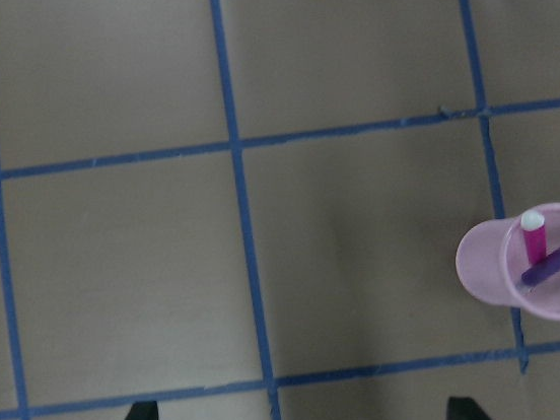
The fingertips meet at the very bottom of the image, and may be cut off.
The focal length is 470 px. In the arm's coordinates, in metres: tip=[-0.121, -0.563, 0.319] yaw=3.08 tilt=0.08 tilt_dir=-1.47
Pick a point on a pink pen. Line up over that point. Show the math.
Pink pen: pixel (532, 222)
Spot straight below the gripper: (280, 286)
Offset right in the picture ≈ 0.194 m
Offset up in the picture ≈ 0.063 m
Picture right, in the arm's axes = (cos(yaw), sin(yaw)) = (cos(3.08), sin(3.08)) = (-0.998, 0.062)
Picture up, in the arm's axes = (-sin(yaw), cos(yaw)) = (-0.062, -0.998)
Move = offset right × picture right + offset up × picture up = 0.194 × (-0.998, 0.062) + 0.063 × (-0.062, -0.998) = (-0.198, -0.051) m
New position = tip + move = (-0.121, -0.563) + (-0.198, -0.051) = (-0.319, -0.614) m
Length of the move = √((-0.198)² + (-0.051)²) = 0.204 m
Lined up already (within 0.02 m)? 0.204 ≥ 0.02, so no
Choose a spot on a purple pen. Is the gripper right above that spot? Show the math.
Purple pen: pixel (535, 273)
Spot straight below the gripper: (280, 286)
Offset right in the picture ≈ 0.214 m
Offset up in the picture ≈ 0.020 m
Picture right, in the arm's axes = (cos(yaw), sin(yaw)) = (cos(3.08), sin(3.08)) = (-0.998, 0.062)
Picture up, in the arm's axes = (-sin(yaw), cos(yaw)) = (-0.062, -0.998)
Move = offset right × picture right + offset up × picture up = 0.214 × (-0.998, 0.062) + 0.020 × (-0.062, -0.998) = (-0.215, -0.007) m
New position = tip + move = (-0.121, -0.563) + (-0.215, -0.007) = (-0.336, -0.570) m
Length of the move = √((-0.215)² + (-0.007)²) = 0.215 m
Lined up (within 0.02 m)? 0.215 ≥ 0.02, so no
